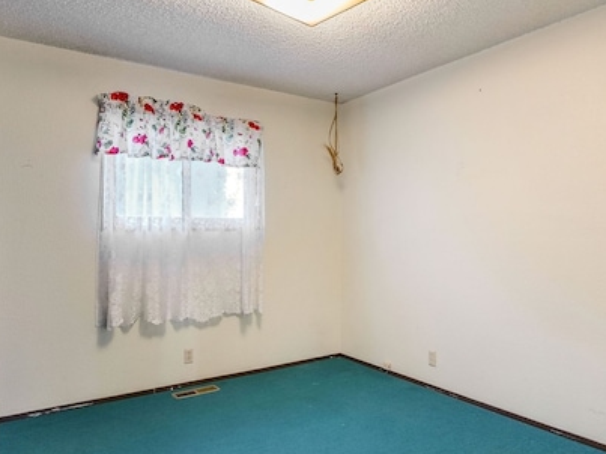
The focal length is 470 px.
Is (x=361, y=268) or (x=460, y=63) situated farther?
(x=361, y=268)

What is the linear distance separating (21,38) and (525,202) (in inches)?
136

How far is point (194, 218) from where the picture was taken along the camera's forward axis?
3831 millimetres

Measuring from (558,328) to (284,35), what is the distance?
2.51 m

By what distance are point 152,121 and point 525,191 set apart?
271 cm

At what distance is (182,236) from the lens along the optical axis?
3746mm

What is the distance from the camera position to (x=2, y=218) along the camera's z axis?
3.20 metres

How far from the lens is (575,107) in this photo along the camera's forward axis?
8.88 ft

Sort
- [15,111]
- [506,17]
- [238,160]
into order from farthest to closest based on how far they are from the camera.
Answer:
[238,160] > [15,111] > [506,17]

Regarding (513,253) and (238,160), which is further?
(238,160)

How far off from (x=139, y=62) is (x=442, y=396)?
11.0ft

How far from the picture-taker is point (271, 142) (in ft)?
14.0

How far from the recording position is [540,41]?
9.50 feet

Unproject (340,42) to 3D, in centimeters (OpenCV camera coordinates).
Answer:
(26, -122, 314)

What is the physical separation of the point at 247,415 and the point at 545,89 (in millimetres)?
2849

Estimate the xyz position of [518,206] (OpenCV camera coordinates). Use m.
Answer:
(1.42, -0.13, 3.02)

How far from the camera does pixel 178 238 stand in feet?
12.2

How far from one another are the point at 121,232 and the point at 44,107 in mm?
970

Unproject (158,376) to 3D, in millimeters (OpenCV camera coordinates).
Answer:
(-1112, 1164, 3701)

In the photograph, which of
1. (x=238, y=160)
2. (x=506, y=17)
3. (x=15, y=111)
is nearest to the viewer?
(x=506, y=17)

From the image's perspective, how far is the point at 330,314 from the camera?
4580mm

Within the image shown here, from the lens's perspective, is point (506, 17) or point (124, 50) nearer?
point (506, 17)

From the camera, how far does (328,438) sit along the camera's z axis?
2.76 m
